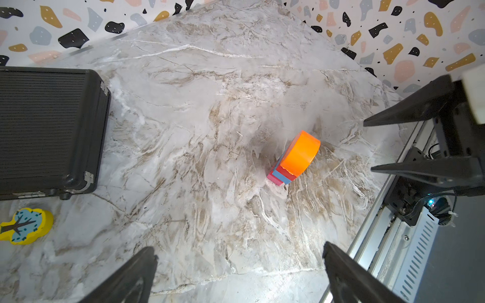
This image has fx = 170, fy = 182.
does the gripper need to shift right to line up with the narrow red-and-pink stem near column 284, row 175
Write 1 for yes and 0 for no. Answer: 1
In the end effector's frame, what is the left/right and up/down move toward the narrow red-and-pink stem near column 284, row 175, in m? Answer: right 0.072 m, then down 0.061 m
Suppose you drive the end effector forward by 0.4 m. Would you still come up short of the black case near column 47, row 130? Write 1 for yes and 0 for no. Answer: 0
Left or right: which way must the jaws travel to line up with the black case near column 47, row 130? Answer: left
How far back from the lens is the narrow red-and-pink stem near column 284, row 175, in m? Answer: 0.276 m
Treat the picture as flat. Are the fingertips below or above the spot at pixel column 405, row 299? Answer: above
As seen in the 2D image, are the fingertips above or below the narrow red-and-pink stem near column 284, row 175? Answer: below
